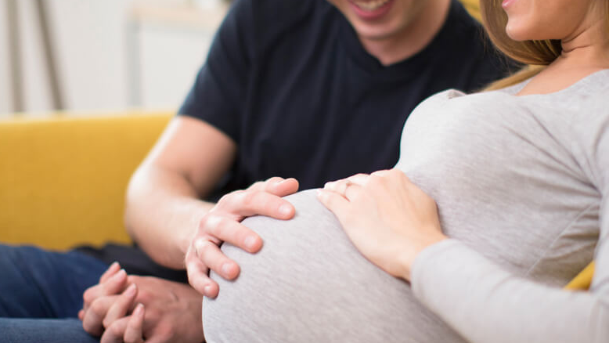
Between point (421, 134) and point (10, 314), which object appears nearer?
point (421, 134)

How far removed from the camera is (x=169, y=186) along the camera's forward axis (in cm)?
128

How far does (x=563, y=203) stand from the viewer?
0.76 metres

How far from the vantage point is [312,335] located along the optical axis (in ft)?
2.55

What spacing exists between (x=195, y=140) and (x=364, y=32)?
381mm

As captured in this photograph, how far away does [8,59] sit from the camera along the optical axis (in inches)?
132

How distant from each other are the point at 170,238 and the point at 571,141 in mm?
666

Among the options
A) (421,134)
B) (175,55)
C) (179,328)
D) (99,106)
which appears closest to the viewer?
(421,134)

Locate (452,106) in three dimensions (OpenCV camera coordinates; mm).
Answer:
(178, -79, 853)

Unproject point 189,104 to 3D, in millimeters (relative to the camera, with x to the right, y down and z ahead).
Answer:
(-223, -131, 1396)

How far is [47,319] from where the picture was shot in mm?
1172

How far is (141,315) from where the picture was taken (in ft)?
3.28

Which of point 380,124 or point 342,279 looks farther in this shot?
point 380,124

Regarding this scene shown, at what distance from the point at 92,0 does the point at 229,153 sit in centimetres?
233

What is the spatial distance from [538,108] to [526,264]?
174 millimetres

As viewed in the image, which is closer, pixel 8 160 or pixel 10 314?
pixel 10 314

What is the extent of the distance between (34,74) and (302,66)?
2.45 meters

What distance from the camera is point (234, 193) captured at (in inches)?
36.8

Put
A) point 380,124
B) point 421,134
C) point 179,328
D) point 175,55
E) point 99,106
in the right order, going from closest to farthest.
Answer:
point 421,134, point 179,328, point 380,124, point 175,55, point 99,106

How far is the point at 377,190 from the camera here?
800 mm

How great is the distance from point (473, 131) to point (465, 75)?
0.44 m

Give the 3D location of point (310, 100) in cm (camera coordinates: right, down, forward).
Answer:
(1, -13, 129)

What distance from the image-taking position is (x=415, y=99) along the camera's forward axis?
1.21 meters
